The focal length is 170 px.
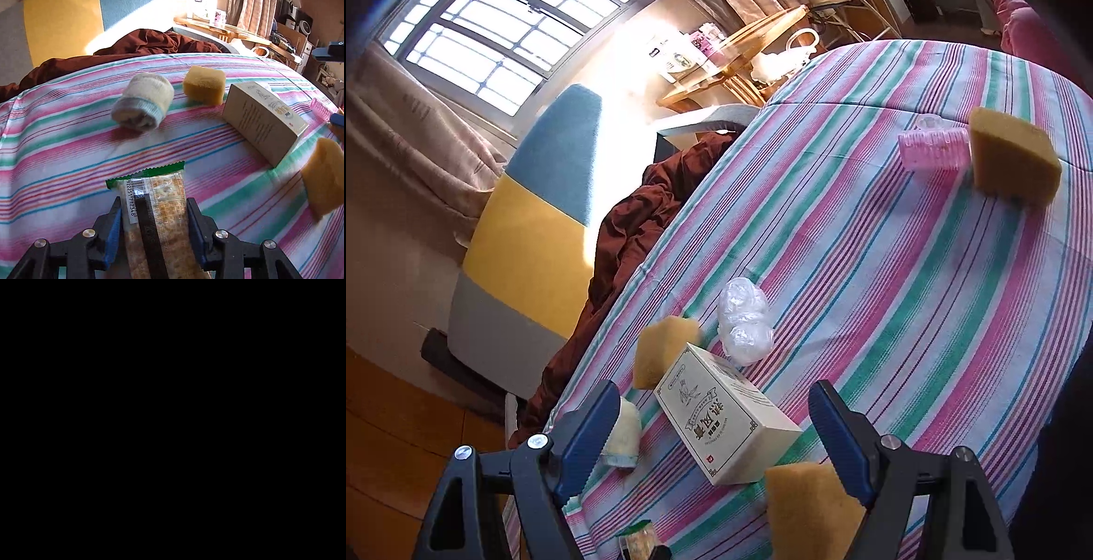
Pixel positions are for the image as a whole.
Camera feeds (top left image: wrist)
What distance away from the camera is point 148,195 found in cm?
9.9

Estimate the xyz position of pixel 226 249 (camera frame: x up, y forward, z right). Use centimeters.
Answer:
(-4.9, 6.1, 2.7)

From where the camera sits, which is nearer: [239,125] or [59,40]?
[239,125]

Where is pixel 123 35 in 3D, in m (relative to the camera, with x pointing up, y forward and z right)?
(0.548, 0.714, -0.233)

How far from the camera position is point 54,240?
0.284ft

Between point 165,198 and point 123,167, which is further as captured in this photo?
point 123,167

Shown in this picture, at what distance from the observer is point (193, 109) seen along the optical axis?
0.722ft

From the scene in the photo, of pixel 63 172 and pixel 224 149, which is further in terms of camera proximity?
pixel 224 149

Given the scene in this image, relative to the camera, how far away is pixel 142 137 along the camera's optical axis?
173 millimetres

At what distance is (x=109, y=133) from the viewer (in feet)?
0.563

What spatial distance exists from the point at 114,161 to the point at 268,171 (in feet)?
0.528

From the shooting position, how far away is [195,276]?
0.233 ft

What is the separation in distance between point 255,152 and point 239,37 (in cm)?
89.8

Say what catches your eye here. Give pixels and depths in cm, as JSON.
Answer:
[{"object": "rolled towel", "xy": [143, 102], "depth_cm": 15.7}, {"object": "cracker packet", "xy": [158, 229], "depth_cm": 8.7}, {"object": "striped tablecloth", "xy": [52, 158], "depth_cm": 14.0}, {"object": "yellow sponge", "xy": [204, 85], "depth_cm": 21.1}, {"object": "beige box", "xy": [261, 120], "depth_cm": 16.2}]

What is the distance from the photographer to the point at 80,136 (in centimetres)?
16.5

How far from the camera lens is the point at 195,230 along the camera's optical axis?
0.259 ft

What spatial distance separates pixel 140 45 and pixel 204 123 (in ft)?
1.259

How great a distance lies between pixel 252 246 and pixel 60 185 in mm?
154
